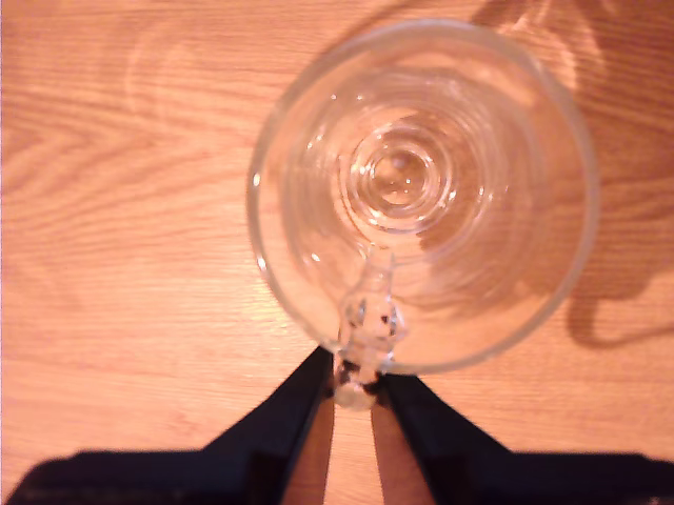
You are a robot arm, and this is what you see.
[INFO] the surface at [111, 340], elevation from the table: 0 cm.
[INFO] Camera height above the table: 21 cm.
